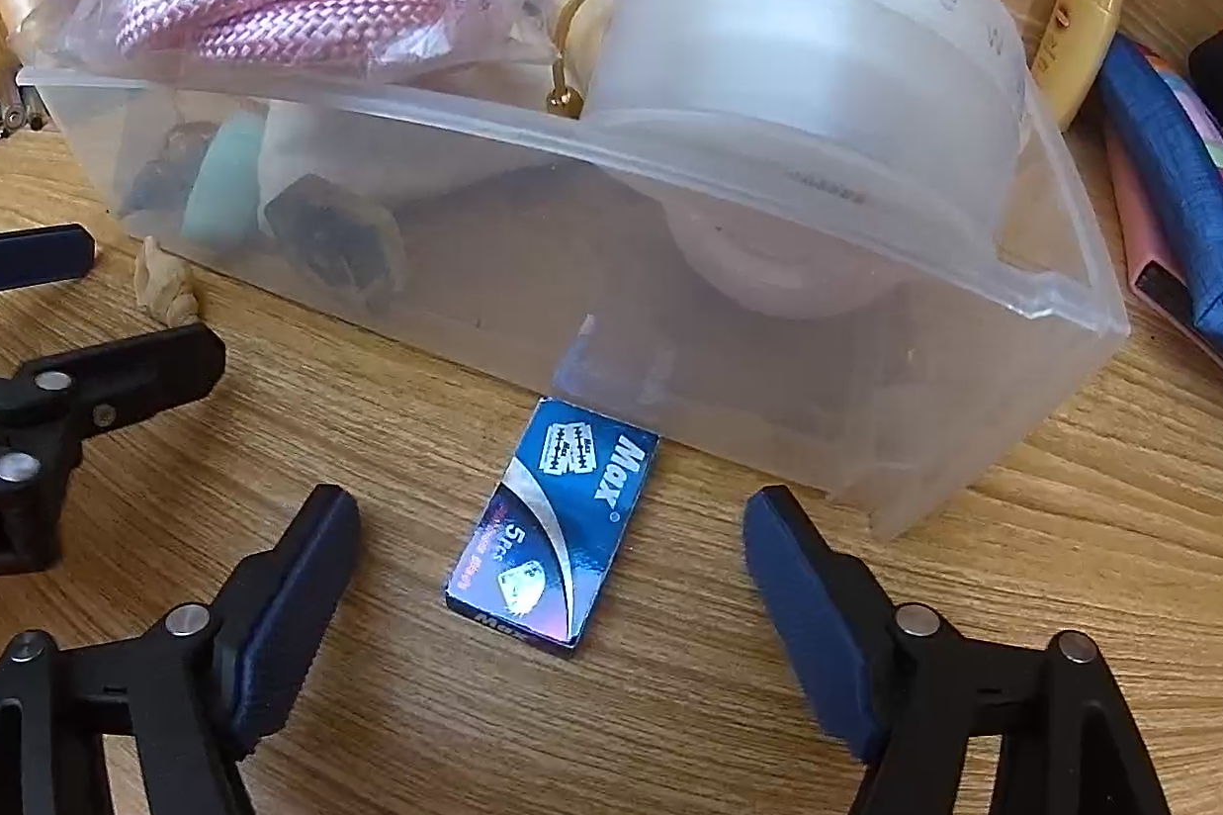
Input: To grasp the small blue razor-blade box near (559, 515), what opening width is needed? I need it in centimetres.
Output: about 2.7cm
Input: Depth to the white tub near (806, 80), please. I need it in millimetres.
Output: about 60mm
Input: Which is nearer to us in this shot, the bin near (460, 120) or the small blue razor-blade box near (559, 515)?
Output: the bin
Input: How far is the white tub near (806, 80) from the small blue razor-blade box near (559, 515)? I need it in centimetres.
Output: about 8.8cm
